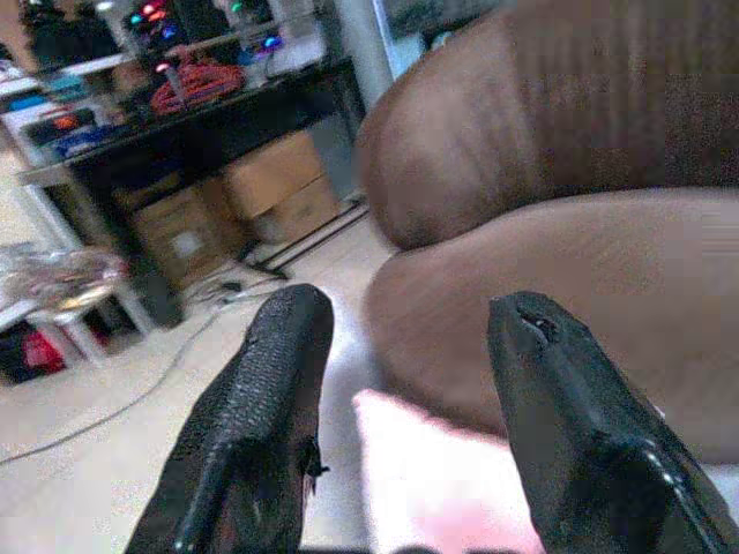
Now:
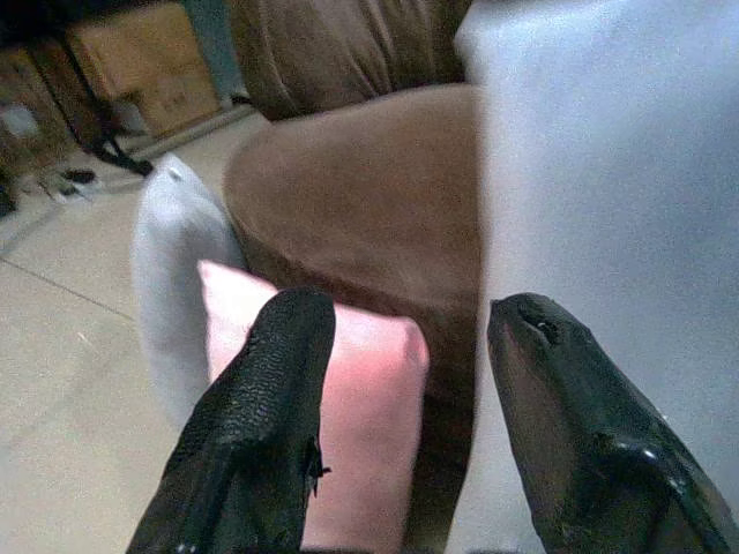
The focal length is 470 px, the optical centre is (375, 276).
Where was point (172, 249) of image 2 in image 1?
[329, 385]
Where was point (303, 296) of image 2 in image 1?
on the gripper
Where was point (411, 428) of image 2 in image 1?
out of view
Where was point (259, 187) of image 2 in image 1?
[395, 328]
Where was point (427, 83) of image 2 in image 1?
[533, 204]
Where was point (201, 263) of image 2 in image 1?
[354, 398]
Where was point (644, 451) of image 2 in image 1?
on the gripper
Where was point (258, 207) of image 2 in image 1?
[396, 347]
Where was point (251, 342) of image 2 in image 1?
on the gripper
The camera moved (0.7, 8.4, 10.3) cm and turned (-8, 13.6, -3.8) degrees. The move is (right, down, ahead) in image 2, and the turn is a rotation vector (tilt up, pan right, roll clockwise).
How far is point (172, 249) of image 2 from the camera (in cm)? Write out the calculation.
Same point in image 1: (329, 385)
Lens distortion: small
Corrected for the turn = (329, 385) rotated by (8, -13.6, 3.8) degrees = (208, 314)
Parallax in y = 314 - 249 = 65 px
Pixels from centre = 314 - 276 = 38 px
Depth = (focal length * move down - pixels from centre * move ahead) / parallax = (470 * 8.4 - 38 * 10.3) / 65 = (3948 - 391.4) / 65 = 3556.6 / 65 = 54.7 cm
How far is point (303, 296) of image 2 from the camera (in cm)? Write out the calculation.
Same point in image 1: it moves with the camera, so can't triangulate
Depth by eye ≈ 9.0 cm
